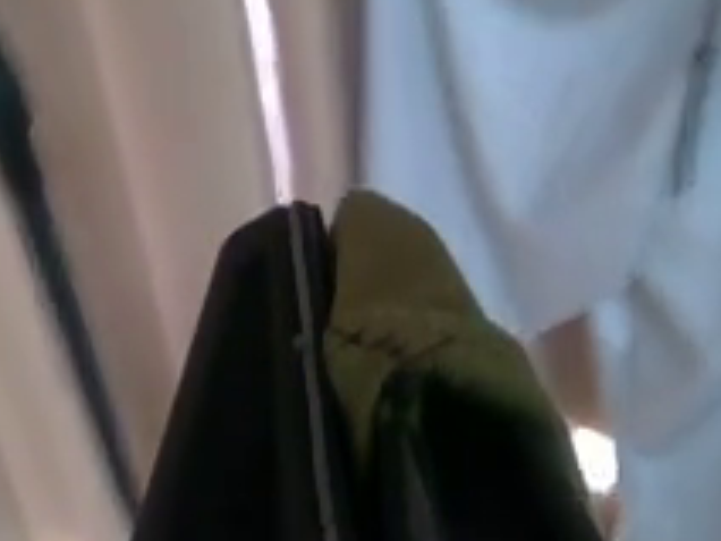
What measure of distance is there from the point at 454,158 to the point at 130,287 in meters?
0.337

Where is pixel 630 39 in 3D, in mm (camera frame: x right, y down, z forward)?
(154, -136, 679)

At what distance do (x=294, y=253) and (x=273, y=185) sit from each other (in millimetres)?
790

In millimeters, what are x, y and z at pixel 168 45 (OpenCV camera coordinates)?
(-147, -167, 819)

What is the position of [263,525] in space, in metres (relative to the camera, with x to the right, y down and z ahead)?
(-0.008, 0.020, 0.087)

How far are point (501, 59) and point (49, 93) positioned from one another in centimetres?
33.8

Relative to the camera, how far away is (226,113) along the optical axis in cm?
85.2

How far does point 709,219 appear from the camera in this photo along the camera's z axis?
0.673 metres

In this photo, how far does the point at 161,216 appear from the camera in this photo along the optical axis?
0.963 m

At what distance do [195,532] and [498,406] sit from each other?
29mm

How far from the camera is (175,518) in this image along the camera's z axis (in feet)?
0.289

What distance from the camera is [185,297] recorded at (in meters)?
1.029

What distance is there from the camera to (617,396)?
34.18 inches

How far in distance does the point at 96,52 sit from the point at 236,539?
80.8cm

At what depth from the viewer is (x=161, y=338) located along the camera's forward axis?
1.075 metres

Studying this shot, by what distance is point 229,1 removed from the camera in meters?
0.767

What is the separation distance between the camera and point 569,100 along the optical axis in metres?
0.742

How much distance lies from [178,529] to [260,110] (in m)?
0.774
